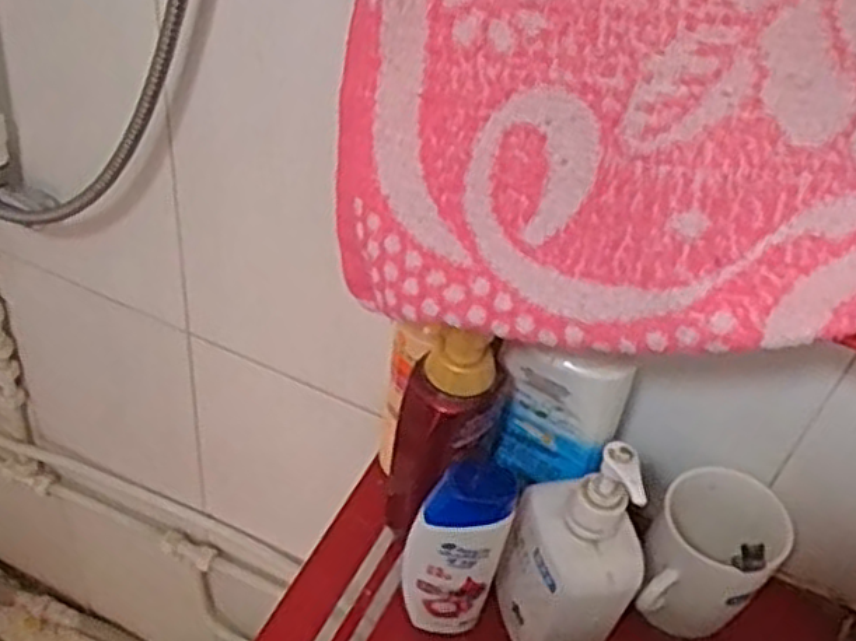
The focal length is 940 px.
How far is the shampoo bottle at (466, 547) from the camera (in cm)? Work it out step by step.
Edges: (486, 459), (426, 633)
True size ≈ 12.1 cm
Size in pixels = √((486 - 426)² + (633 - 459)²) = 184 px
Distance = focal length × true size / size in pixels = 940 × 12.1 / 184 = 61.8 cm
